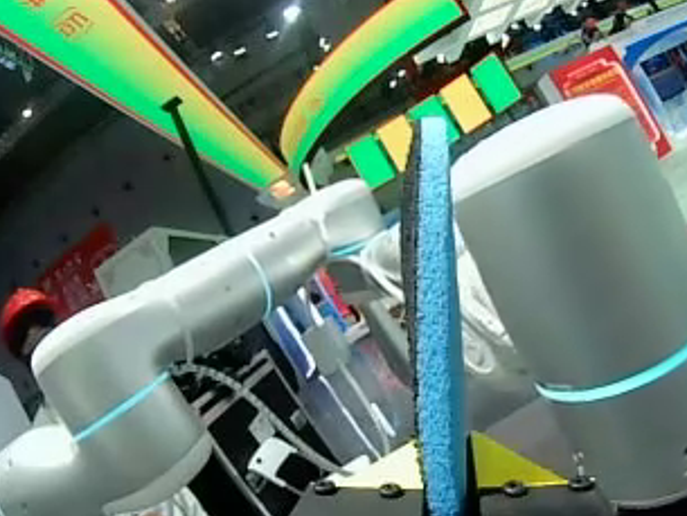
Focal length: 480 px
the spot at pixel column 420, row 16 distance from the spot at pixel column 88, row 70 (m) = 5.05
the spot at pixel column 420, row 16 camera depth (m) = 6.91
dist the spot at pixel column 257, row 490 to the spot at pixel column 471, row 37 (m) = 8.23
